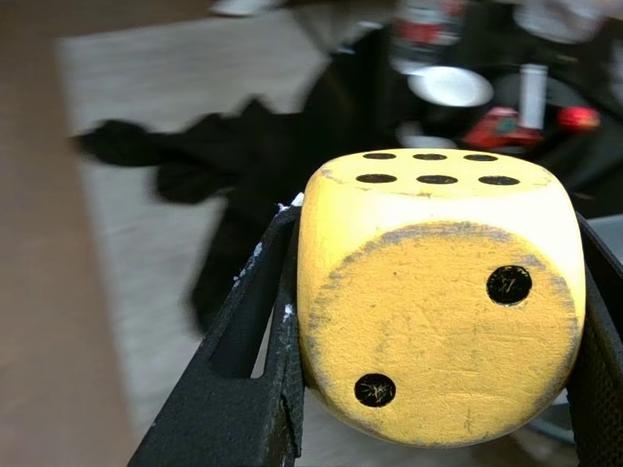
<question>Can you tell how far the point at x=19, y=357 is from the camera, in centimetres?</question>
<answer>99.9 centimetres</answer>
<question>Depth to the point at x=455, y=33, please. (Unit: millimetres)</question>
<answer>928 millimetres</answer>
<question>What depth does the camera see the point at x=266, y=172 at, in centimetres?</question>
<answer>117.2 centimetres</answer>
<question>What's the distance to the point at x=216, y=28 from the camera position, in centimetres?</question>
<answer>175.7 centimetres</answer>
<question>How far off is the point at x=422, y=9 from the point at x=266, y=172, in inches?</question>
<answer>20.6 inches</answer>
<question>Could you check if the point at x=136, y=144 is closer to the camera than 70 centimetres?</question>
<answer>no</answer>
